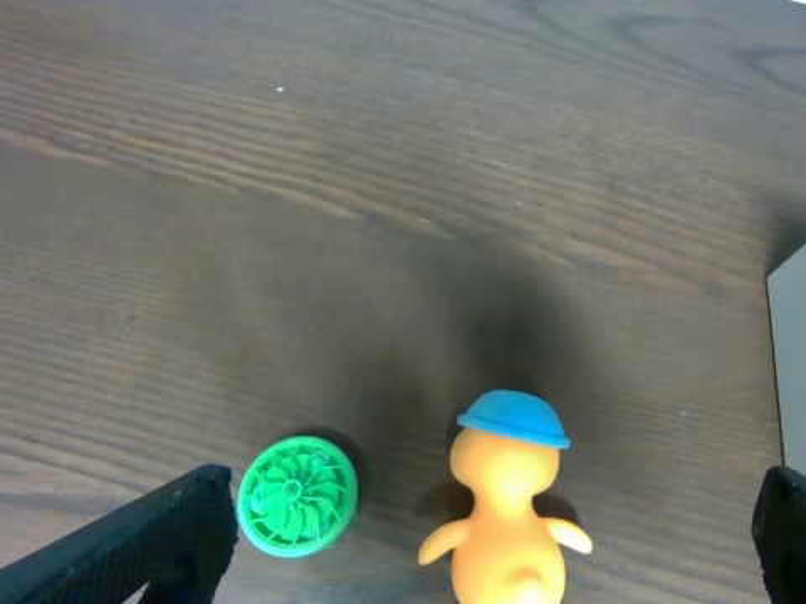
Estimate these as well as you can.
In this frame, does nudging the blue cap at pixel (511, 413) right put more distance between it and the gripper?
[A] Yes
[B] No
A

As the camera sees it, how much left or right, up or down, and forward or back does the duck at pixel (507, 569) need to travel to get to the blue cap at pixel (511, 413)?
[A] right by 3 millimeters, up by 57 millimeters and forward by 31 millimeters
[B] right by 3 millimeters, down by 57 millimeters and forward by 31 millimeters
A

